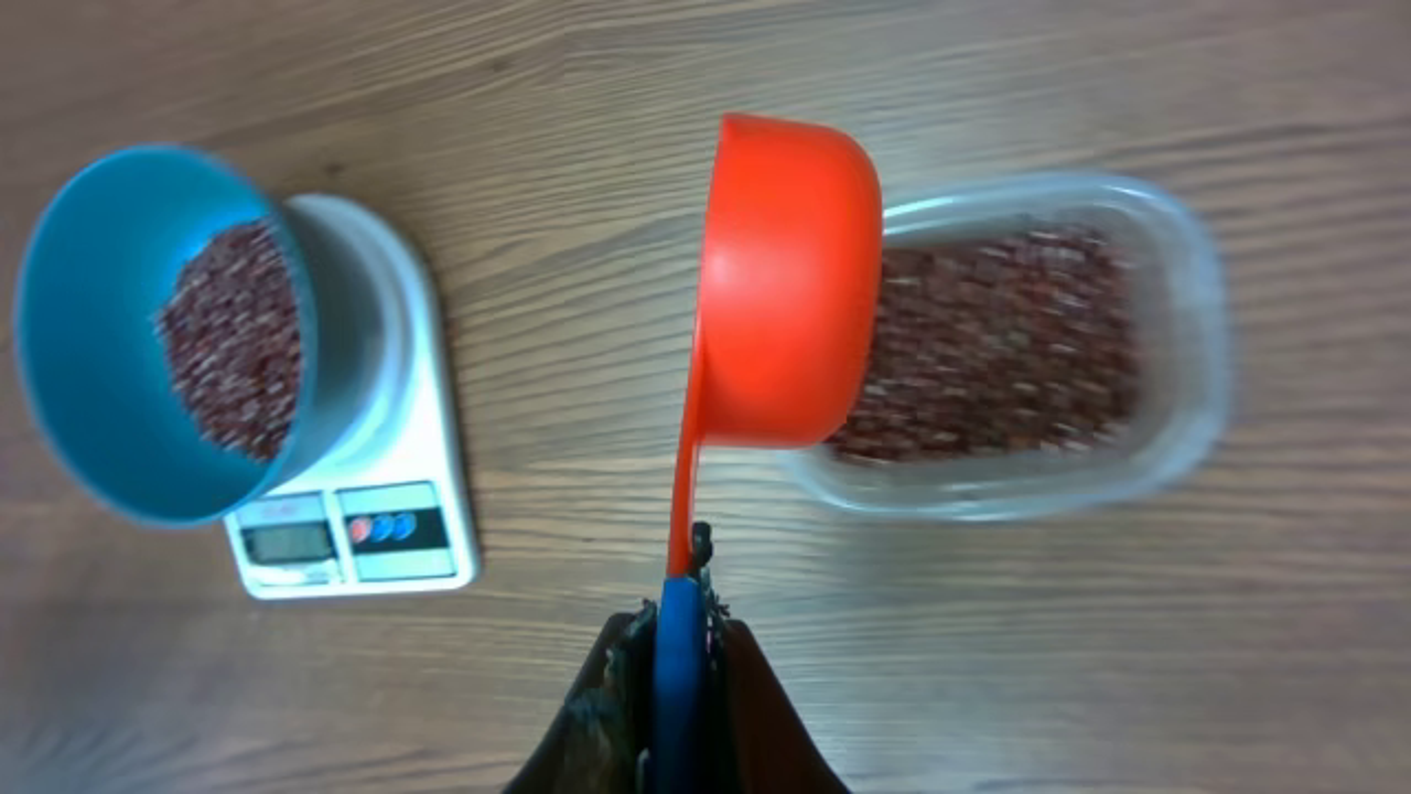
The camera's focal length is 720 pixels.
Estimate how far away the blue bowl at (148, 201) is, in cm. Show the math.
Real span ≈ 16.8 cm
Edges: (167, 146), (167, 523)
Span in pixels = 523 − 146 = 377 px
Distance from the camera = focal length × real span / span in pixels = 720 × 16.8 / 377 = 32.1 cm
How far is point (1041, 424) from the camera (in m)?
0.292
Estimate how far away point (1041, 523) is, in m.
0.322
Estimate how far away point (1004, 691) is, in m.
0.331
